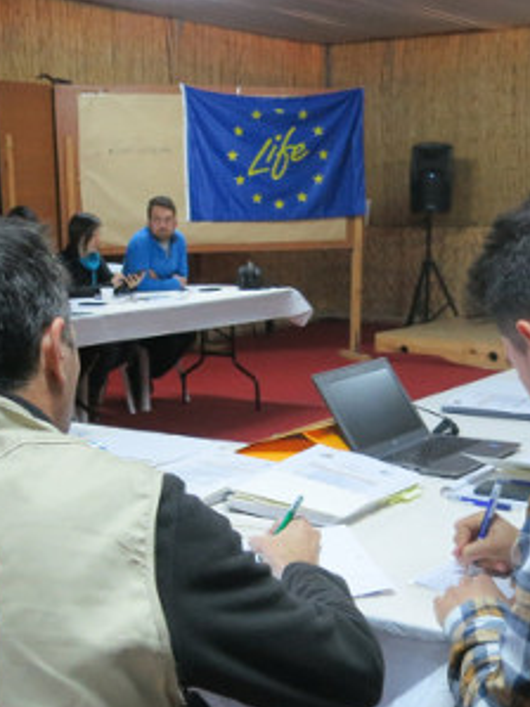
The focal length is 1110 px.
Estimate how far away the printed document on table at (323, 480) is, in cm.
187.6
